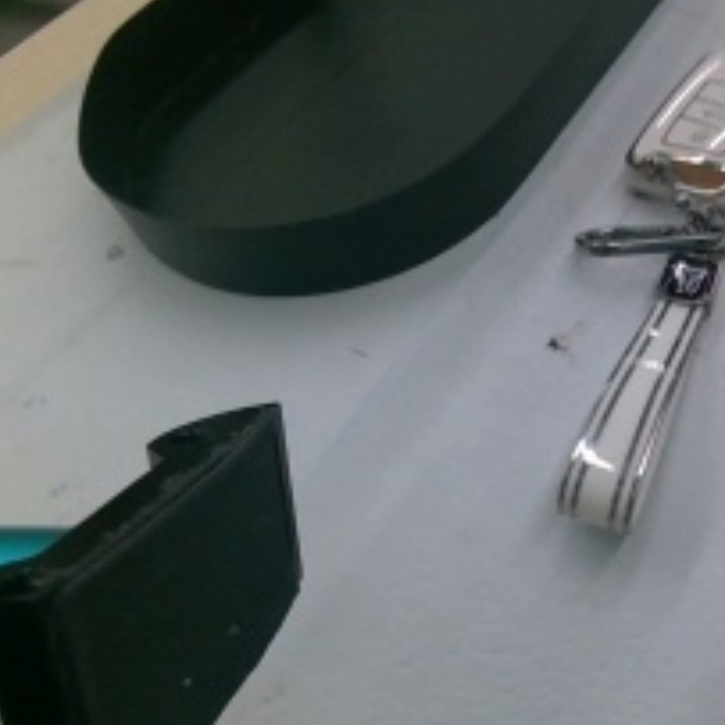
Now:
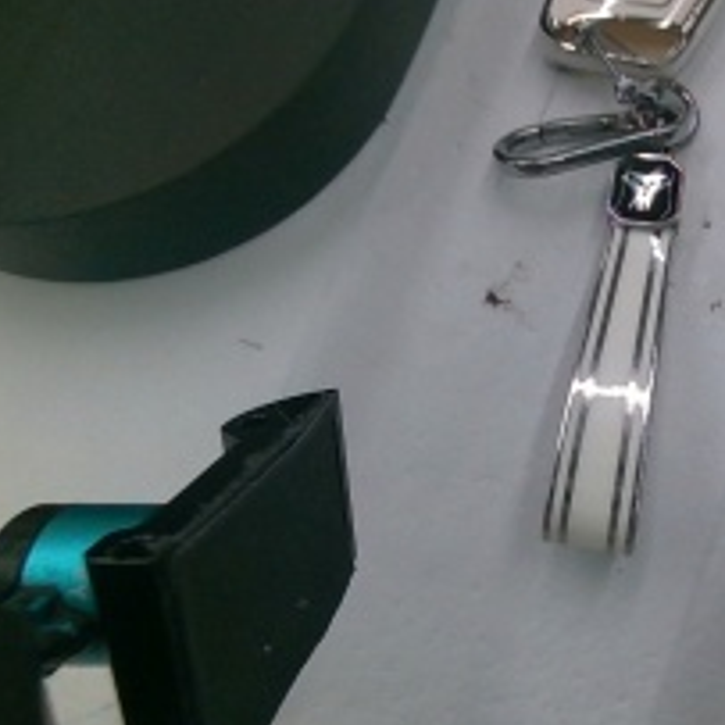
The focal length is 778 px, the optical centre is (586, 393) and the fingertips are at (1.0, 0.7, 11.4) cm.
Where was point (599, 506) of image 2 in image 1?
[605, 482]
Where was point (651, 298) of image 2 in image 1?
[676, 352]
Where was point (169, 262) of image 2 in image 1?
[313, 285]
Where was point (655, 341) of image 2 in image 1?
[673, 384]
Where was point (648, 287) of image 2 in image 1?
[676, 344]
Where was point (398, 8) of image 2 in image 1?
[524, 135]
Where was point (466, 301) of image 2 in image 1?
[532, 344]
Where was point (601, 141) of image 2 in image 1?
[660, 238]
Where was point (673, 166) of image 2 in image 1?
[713, 264]
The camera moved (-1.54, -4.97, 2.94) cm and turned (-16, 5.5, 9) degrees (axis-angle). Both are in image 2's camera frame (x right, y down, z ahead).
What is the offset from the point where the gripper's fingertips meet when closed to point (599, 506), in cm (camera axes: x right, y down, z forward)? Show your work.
Same point in image 1: (605, 482)
Lens distortion: small
Corrected for the turn = (605, 482) rotated by (16, -5.5, -9) degrees = (526, 266)
Shift in y = 266 - 506 = -240 px
Pixels from centre = 266 - 393 = -127 px
Depth = (focal length × move down - pixels from centre × move ahead) / shift = (778 × (-4.97) - (-127) × 2.94) / (-240) = (-3866.66 - (-373.38)) / (-240) = -3493.28 / (-240) = 14.6 cm
Right of the camera = (x - centre x) × depth / focal length = (599 - 586) × 14.6 / 778 = 0.2 cm
Down from the camera = (y - centre y) × depth / focal length = (506 - 393) × 14.6 / 778 = 2.1 cm
Offset = (right, down, depth) - fingertips = (0.2, 2.1, 14.6) - (1.0, 0.7, 11.4) = (-0.8, 1.4, 3.2) cm
Between the fingers? no
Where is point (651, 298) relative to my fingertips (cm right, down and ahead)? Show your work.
Same point in image 1: (676, 352)
Lens distortion: small
Corrected for the turn = (676, 352) rotated by (16, -5.5, -9) degrees = (578, 118)
Shift in y = 118 - 298 = -180 px
Pixels from centre = 118 - 393 = -275 px
Depth = (focal length × move down - pixels from centre × move ahead) / shift = (778 × (-4.97) - (-275) × 2.94) / (-180) = (-3866.66 - (-808.5)) / (-180) = -3058.16 / (-180) = 17.0 cm
Right of the camera = (x - centre x) × depth / focal length = (651 - 586) × 17.0 / 778 = 1.4 cm
Down from the camera = (y - centre y) × depth / focal length = (298 - 393) × 17.0 / 778 = -2.1 cm
Offset = (right, down, depth) - fingertips = (1.4, -2.1, 17.0) - (1.0, 0.7, 11.4) = (0.4, -2.8, 5.6) cm
Between the fingers? no
